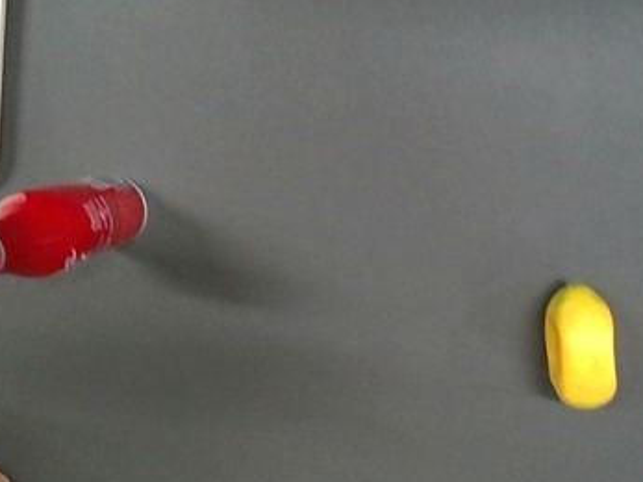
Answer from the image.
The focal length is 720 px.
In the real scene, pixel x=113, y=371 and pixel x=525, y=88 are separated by 0.364 m, point to point.
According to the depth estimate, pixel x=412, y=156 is 0.494 m from the camera.
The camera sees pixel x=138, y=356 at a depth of 0.543 m.
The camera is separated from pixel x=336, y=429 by 0.535 m.
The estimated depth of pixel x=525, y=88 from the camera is 0.477 m.
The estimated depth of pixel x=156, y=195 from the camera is 0.519 m.
